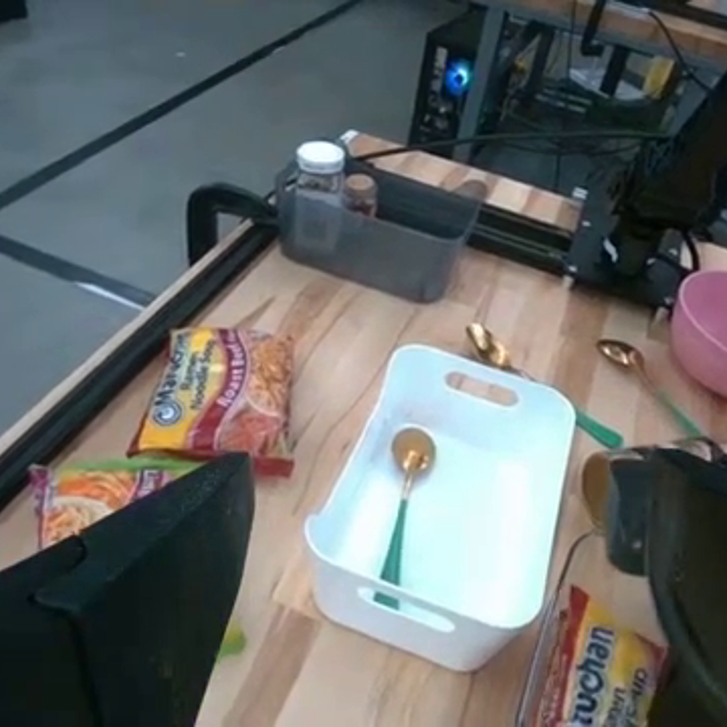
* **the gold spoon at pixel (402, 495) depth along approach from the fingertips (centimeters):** 32
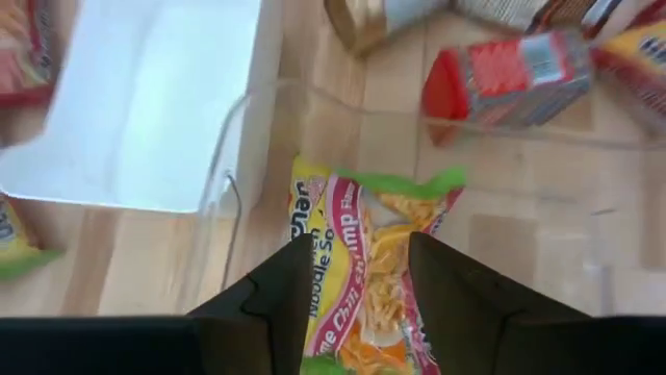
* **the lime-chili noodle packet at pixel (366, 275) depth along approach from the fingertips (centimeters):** 6
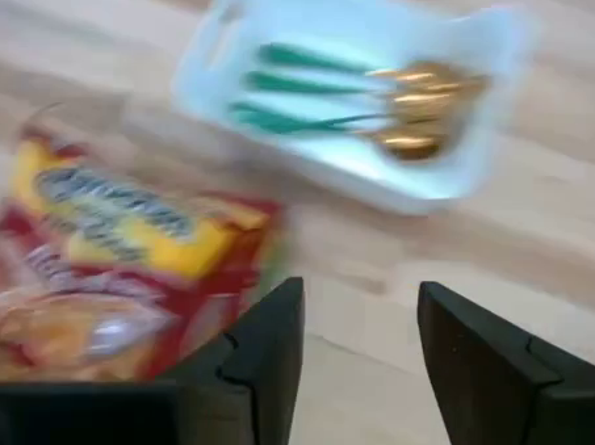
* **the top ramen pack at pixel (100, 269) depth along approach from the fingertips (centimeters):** 9
